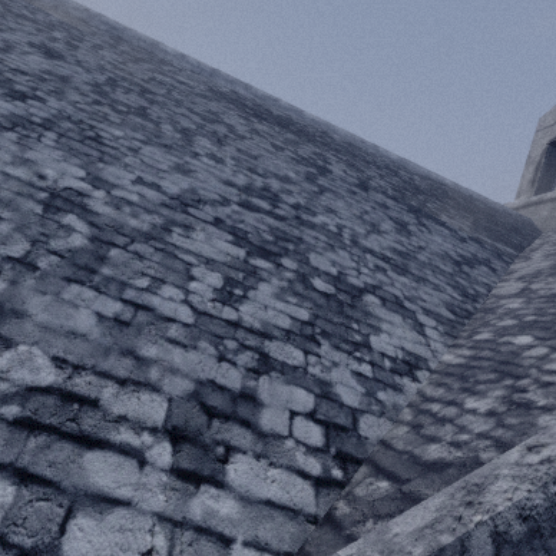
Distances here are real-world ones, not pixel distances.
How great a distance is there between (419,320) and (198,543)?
3.38m

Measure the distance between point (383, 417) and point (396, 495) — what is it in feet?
3.05

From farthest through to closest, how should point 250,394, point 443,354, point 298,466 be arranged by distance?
1. point 443,354
2. point 250,394
3. point 298,466

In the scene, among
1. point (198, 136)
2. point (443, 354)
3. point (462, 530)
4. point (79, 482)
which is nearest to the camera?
point (462, 530)

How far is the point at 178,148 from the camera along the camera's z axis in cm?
542

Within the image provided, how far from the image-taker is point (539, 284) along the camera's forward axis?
5.87 meters

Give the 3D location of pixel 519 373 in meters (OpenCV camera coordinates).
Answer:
(1.83, 0.73, 3.70)

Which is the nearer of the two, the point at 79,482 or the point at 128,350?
the point at 79,482

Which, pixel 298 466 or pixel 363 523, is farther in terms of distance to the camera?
pixel 298 466

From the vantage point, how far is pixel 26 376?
8.26ft

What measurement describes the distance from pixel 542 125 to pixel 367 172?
20.2ft

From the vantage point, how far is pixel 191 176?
505 centimetres

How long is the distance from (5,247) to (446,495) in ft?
10.2

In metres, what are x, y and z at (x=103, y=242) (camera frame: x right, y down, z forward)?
(-1.42, -0.29, 3.62)

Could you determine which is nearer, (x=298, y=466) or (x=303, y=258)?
(x=298, y=466)

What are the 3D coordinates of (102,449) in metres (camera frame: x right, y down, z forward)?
(-0.96, 0.93, 2.43)

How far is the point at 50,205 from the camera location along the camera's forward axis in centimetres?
365

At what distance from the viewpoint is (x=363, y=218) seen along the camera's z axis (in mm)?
6317

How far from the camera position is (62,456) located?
2.31 meters

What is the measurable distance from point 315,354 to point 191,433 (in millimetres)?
1382

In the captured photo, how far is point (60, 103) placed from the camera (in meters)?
4.95

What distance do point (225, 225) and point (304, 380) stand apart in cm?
186

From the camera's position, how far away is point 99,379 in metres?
2.72
